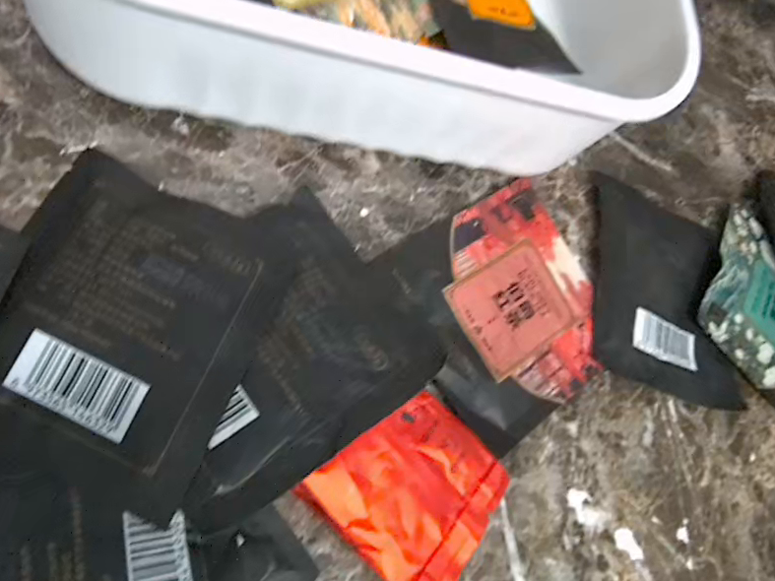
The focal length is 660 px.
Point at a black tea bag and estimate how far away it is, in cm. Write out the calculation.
Position in the image: (140, 305)
Endpoints: (52, 470), (186, 200)
Size in pixels = √((186 - 52)² + (470 - 200)²) = 301 px
Actual size ≈ 8.4 cm
Distance = focal length · actual size / size in pixels = 660 · 8.4 / 301 = 18.4 cm
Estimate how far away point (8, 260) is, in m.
0.19
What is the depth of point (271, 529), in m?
0.19
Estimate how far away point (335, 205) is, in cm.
24.2
